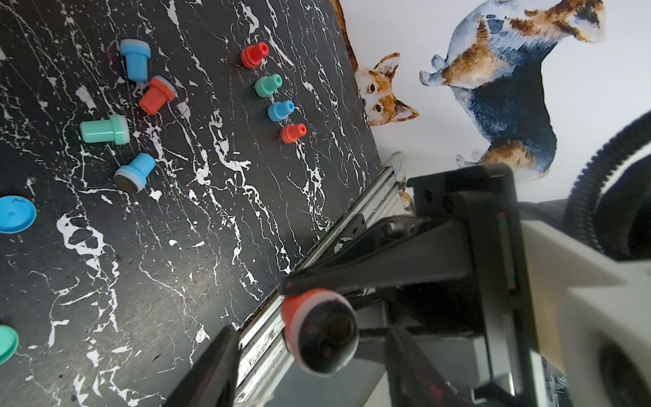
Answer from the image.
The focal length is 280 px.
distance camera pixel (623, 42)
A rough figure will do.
~43 cm
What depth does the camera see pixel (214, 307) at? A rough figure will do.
~33 cm
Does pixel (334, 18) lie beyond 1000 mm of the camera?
Nope
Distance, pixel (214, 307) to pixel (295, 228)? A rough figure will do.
~16 cm
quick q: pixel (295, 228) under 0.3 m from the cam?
Nope
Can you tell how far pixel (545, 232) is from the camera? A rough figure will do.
~13 cm
